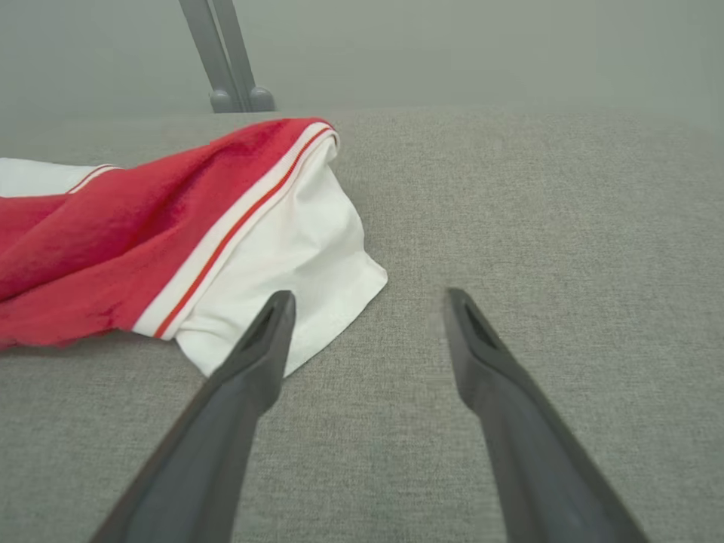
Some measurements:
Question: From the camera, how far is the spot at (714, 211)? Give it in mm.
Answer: approx. 263mm

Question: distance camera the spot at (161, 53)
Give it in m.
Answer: approx. 0.583m

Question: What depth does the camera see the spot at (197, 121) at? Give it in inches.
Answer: approx. 13.9in

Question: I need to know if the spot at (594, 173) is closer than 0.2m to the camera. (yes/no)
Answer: no

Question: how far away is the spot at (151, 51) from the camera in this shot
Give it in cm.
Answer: approx. 58.0cm

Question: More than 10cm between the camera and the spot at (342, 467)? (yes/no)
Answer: yes

